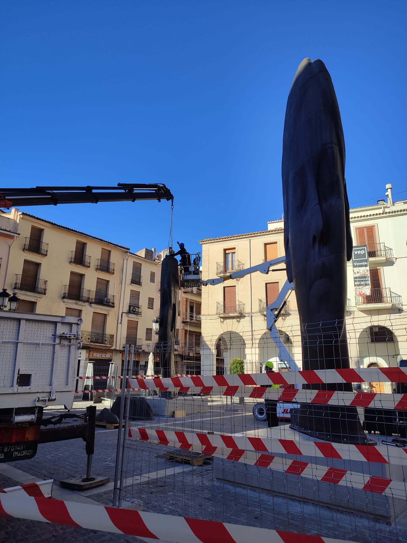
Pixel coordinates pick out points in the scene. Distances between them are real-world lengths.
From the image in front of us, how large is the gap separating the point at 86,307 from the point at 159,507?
2567 cm

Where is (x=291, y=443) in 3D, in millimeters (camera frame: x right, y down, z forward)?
(816, 1603, 3502)

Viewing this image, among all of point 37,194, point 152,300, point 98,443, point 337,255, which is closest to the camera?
point 337,255

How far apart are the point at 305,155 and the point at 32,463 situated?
6802mm

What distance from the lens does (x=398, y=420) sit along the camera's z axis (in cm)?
629

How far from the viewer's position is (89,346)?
27.7m

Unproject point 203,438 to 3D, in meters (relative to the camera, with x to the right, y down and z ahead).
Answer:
(0.00, 1.74, 3.91)

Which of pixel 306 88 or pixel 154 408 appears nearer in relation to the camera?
pixel 306 88

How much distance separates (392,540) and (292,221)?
448 centimetres

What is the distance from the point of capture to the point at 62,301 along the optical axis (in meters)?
27.0

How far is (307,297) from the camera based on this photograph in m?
5.77

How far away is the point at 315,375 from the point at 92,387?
64.8 ft

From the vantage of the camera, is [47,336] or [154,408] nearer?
[47,336]

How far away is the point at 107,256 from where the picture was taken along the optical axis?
30969 mm

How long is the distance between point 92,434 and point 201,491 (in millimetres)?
1626

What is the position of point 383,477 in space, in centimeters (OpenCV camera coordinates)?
(174, 200, 363)

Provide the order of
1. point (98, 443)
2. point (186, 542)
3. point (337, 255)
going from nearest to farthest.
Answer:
point (186, 542)
point (337, 255)
point (98, 443)

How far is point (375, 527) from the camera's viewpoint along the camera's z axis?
363 cm

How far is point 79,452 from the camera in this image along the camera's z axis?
7234mm

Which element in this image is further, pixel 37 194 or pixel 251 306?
pixel 251 306

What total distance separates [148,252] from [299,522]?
1286 inches

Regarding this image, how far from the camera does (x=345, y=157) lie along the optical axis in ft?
20.9

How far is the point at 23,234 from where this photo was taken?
25328 mm
